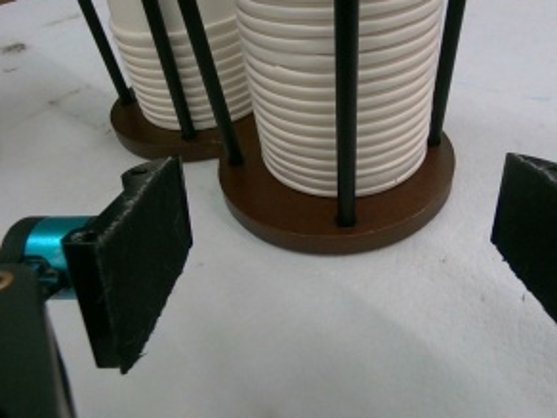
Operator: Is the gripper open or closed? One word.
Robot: Open
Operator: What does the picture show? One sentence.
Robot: Black gripper fingers are in front of two stacks of white cups in a holder with a brown base and dark upright rods, on a whitish surface.
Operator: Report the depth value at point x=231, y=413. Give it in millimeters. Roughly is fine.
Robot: 121 millimetres
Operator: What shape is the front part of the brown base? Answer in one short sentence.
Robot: It is round, like a flat disc.
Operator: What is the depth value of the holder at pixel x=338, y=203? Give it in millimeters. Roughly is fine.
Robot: 153 millimetres
